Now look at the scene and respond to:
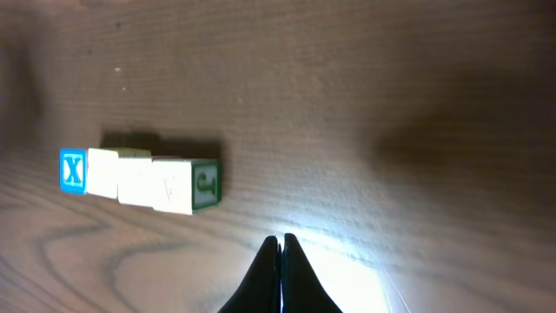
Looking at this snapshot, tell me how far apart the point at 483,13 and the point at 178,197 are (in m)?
0.180

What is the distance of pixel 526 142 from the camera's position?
12.4 centimetres

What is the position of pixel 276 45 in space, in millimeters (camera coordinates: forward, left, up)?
(169, -1, 66)

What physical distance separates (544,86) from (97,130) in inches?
11.33

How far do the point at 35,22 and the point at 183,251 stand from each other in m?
0.260

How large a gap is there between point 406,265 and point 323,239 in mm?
44

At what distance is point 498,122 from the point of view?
12.8cm

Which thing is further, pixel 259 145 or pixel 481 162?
pixel 259 145

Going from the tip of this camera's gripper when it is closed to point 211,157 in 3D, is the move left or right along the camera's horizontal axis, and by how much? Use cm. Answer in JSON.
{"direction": "left", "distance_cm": 4.3}

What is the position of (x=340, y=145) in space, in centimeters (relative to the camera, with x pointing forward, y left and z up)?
(15.6, -3.6, 0.5)

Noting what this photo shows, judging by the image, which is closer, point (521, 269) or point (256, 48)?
point (521, 269)

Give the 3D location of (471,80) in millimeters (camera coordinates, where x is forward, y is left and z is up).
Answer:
(131, -92, 35)

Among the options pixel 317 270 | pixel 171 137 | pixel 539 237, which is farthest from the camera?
pixel 171 137

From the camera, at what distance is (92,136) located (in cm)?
23.6

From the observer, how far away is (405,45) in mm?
142

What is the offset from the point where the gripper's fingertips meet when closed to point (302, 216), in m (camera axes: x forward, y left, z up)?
(0.071, -0.016, -0.001)

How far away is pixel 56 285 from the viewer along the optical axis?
26.2cm

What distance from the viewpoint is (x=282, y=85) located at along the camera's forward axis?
0.553ft

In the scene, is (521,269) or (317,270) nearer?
(521,269)

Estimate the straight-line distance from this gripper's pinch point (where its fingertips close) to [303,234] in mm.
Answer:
74

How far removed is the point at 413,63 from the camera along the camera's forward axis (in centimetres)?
14.1

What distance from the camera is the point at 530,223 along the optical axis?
0.124 meters

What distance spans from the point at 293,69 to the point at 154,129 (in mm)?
114

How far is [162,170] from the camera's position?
6.56 inches

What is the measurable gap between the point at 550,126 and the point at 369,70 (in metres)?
0.081

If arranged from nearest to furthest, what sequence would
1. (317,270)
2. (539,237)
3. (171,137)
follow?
1. (539,237)
2. (317,270)
3. (171,137)

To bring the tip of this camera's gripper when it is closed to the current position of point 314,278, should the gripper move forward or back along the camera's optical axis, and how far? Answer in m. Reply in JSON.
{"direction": "back", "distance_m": 0.030}
